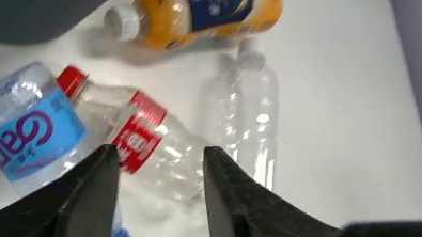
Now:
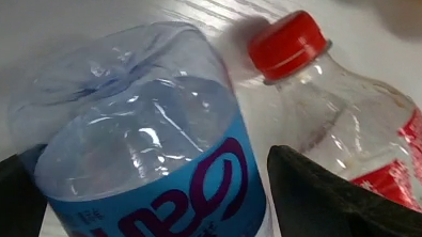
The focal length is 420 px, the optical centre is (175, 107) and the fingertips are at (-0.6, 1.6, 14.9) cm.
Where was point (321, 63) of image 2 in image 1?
[88, 86]
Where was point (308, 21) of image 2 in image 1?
[73, 68]
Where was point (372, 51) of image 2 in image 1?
[125, 77]
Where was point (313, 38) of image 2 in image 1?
[77, 75]
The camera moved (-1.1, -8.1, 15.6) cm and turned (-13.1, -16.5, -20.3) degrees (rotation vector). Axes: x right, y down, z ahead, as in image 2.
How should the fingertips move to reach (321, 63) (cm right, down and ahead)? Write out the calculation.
Same point in image 1: (88, 86)
Lens distortion: small
With the camera's turn undone = (88, 86) rotated by (13.1, 16.5, 20.3) degrees = (238, -19)
Shift in x = 238 - 321 = -83 px
Pixels from centre = 238 - 175 = 63 px
Depth = (focal length * move right - pixels from centre * move ahead) / shift = (420 * (-1.1) - 63 * 15.6) / (-83) = (-462 - 982.8) / (-83) = -1444.8 / (-83) = 17.4 cm
Right of the camera = (x - centre x) * depth / focal length = (321 - 175) * 17.4 / 420 = 6.0 cm
Down from the camera = (y - centre y) * depth / focal length = (63 - 107) * 17.4 / 420 = -1.8 cm
Offset = (right, down, depth) - fingertips = (6.0, -1.8, 17.4) - (-0.6, 1.6, 14.9) = (6.6, -3.4, 2.5) cm
Would the fingertips close on that exact spot? no
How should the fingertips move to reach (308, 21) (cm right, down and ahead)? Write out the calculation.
Same point in image 1: (73, 68)
Lens distortion: small
With the camera's turn undone = (73, 68) rotated by (13.1, 16.5, 20.3) degrees = (230, -42)
Shift in x = 230 - 308 = -78 px
Pixels from centre = 230 - 175 = 55 px
Depth = (focal length * move right - pixels from centre * move ahead) / shift = (420 * (-1.1) - 55 * 15.6) / (-78) = (-462 - 858) / (-78) = -1320 / (-78) = 16.9 cm
Right of the camera = (x - centre x) * depth / focal length = (308 - 175) * 16.9 / 420 = 5.4 cm
Down from the camera = (y - centre y) * depth / focal length = (21 - 107) * 16.9 / 420 = -3.5 cm
Offset = (right, down, depth) - fingertips = (5.4, -3.5, 16.9) - (-0.6, 1.6, 14.9) = (6.0, -5.1, 2.0) cm
Would the fingertips close on that exact spot? no
